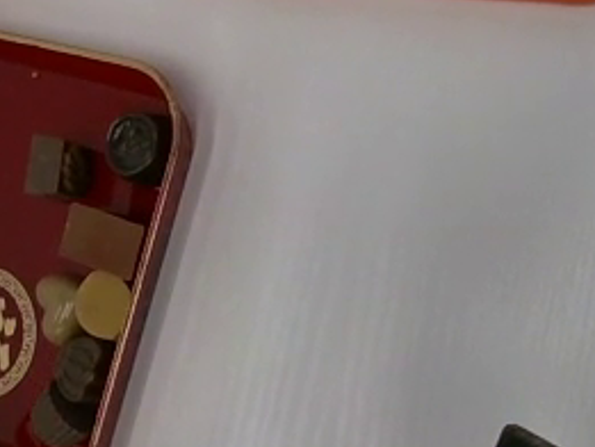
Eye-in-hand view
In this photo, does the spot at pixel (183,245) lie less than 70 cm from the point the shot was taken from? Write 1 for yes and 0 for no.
1
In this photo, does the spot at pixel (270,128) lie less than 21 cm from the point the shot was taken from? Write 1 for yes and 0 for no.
0
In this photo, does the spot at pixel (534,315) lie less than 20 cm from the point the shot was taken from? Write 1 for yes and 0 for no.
0
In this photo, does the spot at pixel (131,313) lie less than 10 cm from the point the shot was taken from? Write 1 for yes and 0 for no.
0
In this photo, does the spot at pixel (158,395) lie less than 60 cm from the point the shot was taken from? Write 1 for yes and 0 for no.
1
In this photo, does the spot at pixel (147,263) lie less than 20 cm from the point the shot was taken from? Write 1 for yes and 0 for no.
0
